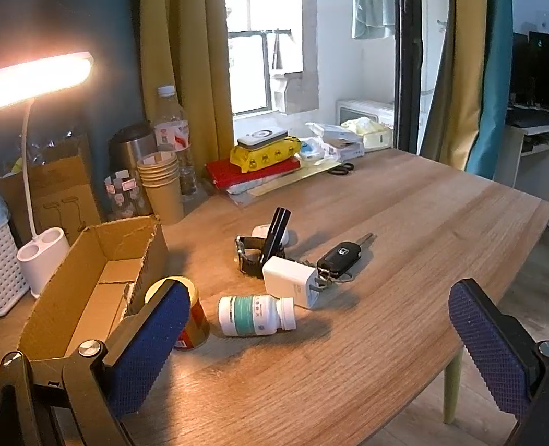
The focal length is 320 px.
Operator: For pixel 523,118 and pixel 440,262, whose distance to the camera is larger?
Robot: pixel 523,118
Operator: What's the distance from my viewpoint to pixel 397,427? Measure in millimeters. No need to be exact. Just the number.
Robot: 771
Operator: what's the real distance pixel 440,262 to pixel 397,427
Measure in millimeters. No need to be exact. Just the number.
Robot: 698
